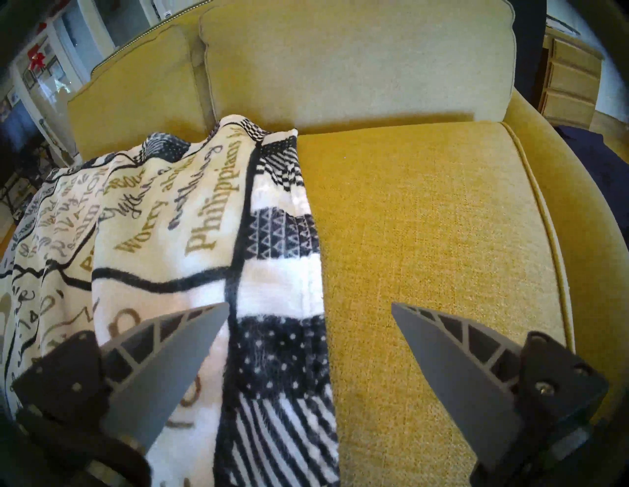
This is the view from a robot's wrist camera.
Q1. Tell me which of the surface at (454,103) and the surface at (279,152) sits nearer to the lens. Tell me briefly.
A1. Should be the surface at (279,152).

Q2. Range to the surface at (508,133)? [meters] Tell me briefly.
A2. Around 0.29 m.

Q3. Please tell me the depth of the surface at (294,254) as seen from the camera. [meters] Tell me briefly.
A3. Maybe 0.19 m.

